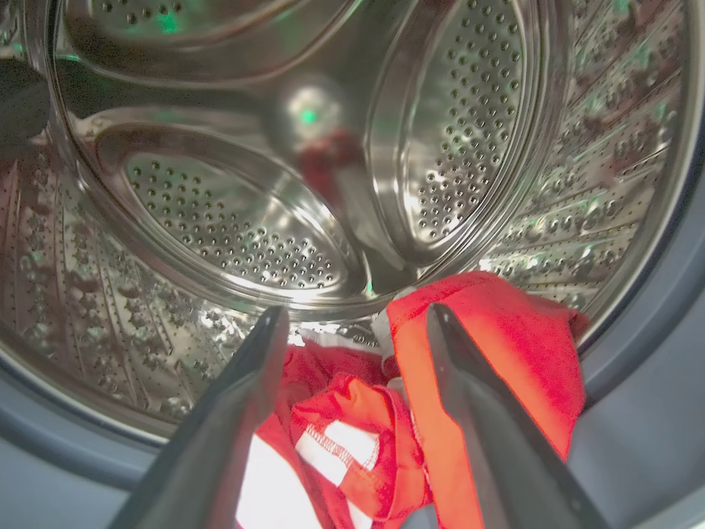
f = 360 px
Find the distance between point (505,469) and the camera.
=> 5.8 centimeters.
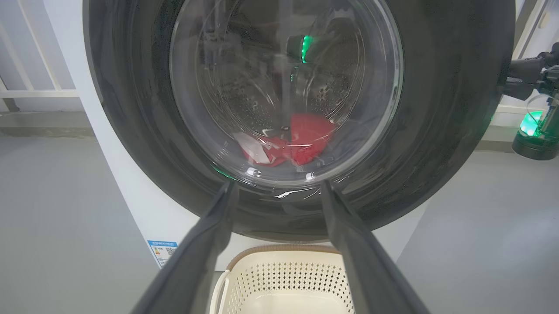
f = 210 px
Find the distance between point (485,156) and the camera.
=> 114.6 centimeters.
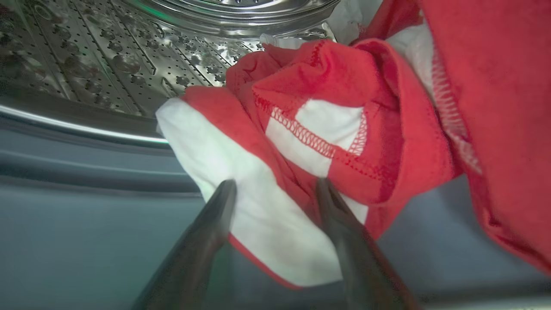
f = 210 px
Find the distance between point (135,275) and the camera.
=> 9.0 centimeters.
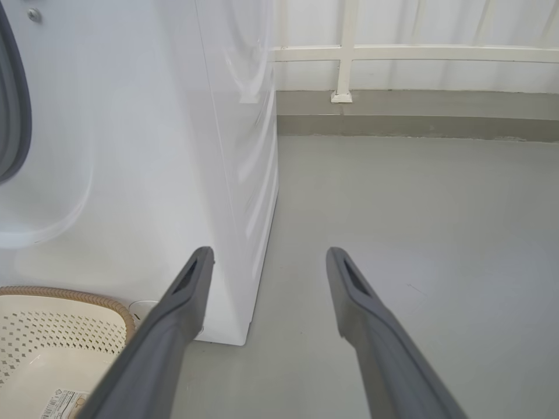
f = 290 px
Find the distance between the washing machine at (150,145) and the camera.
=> 21.5 centimeters.
